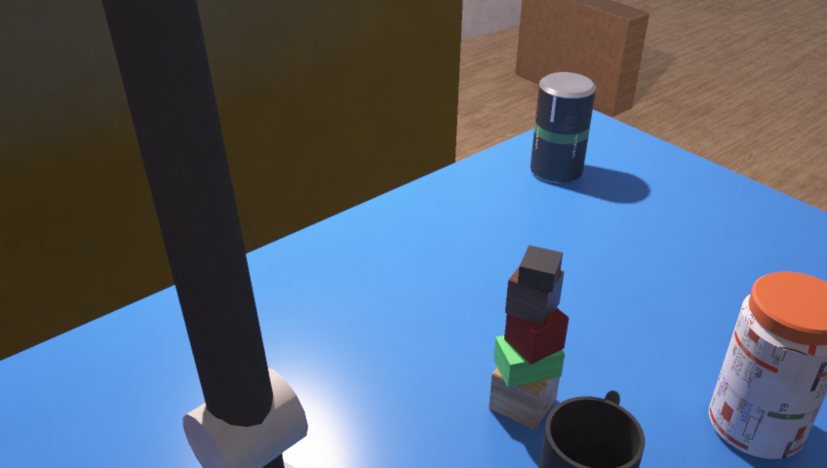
Tell me: the mug at (592, 435) or the can at (562, 127), which is nearer the camera?
the mug
Which is further into the scene, the jar at (774, 368) or the spot at (441, 29)?
the spot at (441, 29)
I want to know how far the spot at (543, 363) is from the camera.
about 63.2 centimeters
